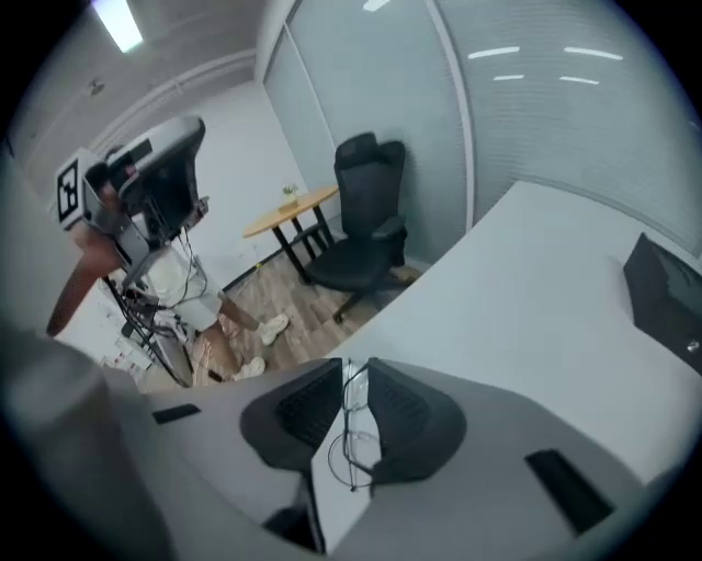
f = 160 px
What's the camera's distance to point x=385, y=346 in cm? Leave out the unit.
20.7
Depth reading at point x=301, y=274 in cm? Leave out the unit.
161.6
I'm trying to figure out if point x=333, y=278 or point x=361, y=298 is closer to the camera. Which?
point x=333, y=278
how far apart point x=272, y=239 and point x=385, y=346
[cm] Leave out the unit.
263.3
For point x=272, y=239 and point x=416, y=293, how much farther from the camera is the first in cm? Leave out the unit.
214.0
